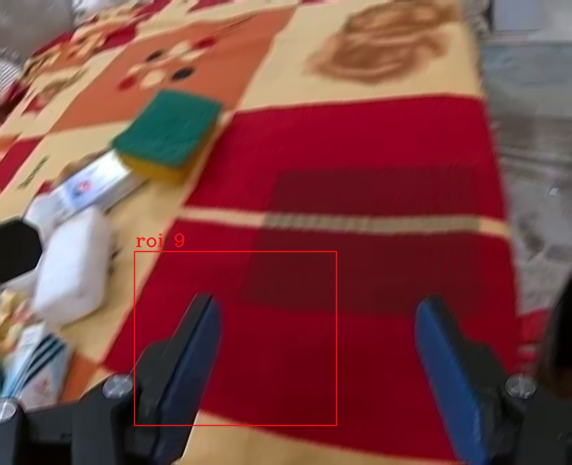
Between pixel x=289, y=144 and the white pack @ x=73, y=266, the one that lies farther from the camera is pixel x=289, y=144.
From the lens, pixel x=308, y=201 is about 28.6cm away.
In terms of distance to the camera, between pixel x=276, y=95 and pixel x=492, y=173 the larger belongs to pixel x=276, y=95.
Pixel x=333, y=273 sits 24.4cm from the camera.
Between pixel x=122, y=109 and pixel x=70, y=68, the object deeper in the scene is pixel x=70, y=68.
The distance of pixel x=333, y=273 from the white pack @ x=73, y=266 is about 18.0cm.
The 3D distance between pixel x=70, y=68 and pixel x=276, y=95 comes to 90.7cm.
